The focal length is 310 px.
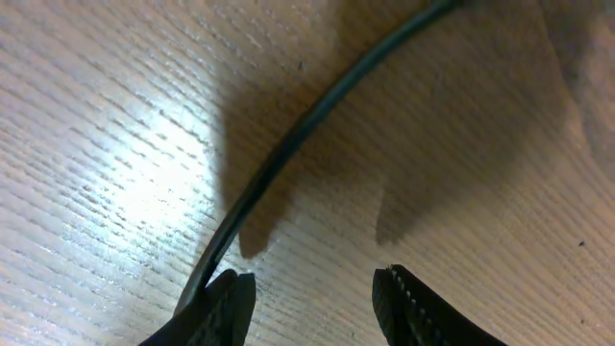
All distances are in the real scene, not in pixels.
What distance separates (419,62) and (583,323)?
5.58 inches

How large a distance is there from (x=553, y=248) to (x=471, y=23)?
0.305ft

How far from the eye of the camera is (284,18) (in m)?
0.082

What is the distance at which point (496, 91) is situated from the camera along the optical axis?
9.5 centimetres

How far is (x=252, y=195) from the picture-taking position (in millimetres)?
98

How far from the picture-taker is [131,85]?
0.273 ft

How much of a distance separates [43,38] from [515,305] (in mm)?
184

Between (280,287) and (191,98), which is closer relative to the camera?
(191,98)

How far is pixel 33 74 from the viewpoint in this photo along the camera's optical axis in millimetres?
80

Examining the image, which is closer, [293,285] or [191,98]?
[191,98]

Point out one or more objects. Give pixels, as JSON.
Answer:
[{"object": "black cable", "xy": [307, 121]}]

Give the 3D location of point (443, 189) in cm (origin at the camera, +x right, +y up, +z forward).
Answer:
(4.5, -0.6, 10.5)

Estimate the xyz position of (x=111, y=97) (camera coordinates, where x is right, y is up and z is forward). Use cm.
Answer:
(-5.4, 2.1, 8.4)

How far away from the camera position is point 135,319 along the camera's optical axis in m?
0.110

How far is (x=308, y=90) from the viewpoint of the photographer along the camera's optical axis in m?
0.089

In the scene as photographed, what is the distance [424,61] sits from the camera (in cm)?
9.0

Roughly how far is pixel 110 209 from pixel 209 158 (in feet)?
0.114
